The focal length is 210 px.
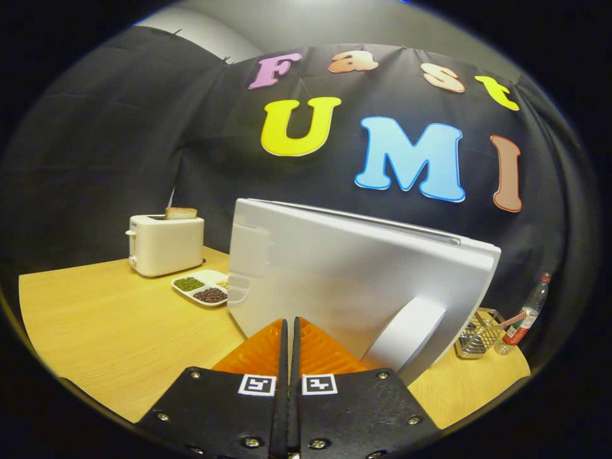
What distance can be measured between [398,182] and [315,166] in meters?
0.269

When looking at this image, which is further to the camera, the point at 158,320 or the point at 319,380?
the point at 158,320

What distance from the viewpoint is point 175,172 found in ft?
2.811

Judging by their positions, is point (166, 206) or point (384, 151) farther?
point (166, 206)

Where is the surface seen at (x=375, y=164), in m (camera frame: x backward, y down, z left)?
(-0.582, -0.228, -0.213)

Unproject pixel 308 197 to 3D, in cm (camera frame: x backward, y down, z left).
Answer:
(-66.3, -11.6, -1.0)

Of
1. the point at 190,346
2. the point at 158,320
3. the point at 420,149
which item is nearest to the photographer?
the point at 190,346

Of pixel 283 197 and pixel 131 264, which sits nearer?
pixel 131 264

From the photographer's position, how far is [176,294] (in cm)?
38.4

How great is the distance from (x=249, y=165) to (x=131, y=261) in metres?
0.557

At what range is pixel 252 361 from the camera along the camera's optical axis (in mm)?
81

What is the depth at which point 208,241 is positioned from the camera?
811mm

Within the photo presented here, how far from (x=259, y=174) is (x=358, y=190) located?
359 millimetres

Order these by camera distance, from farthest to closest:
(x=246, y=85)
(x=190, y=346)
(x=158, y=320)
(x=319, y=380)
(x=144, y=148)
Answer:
(x=246, y=85) > (x=144, y=148) > (x=158, y=320) > (x=190, y=346) > (x=319, y=380)

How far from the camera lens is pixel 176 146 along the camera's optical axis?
81.2 centimetres

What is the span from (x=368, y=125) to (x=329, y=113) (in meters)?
0.152

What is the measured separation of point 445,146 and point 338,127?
366 mm

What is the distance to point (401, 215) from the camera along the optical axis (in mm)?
559

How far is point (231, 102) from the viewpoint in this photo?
79.5 cm

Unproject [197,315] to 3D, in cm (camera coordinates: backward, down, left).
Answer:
(-32.3, 18.5, 20.3)

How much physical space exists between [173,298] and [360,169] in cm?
64.0

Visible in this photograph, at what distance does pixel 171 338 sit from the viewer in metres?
0.234

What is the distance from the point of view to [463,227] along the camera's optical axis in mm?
494
